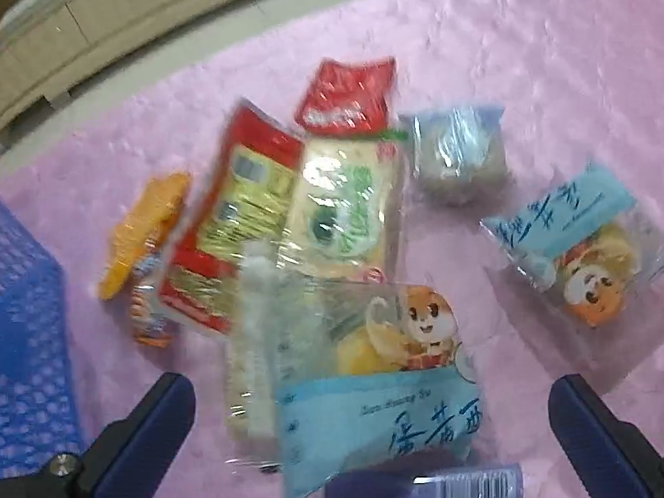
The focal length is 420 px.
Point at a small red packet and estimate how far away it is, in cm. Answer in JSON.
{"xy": [345, 95], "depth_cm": 27.7}
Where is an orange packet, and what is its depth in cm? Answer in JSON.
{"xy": [144, 231], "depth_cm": 22.1}
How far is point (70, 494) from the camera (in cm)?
5.3
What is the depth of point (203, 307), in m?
0.19
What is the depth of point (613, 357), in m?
0.18
